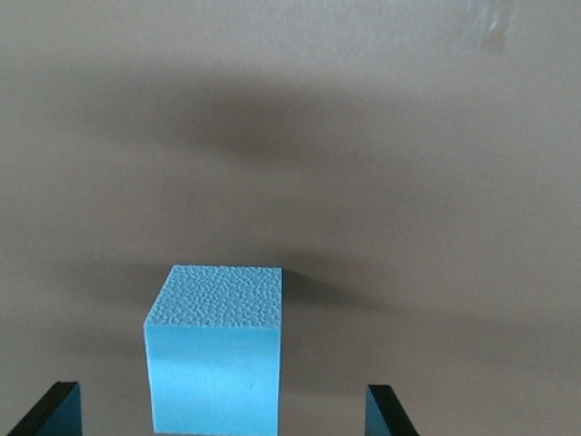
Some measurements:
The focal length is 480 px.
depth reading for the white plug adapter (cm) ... no white plug adapter in this image
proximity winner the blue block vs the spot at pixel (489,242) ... blue block
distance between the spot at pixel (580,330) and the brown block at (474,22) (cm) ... not found
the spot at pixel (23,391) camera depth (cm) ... 29.3
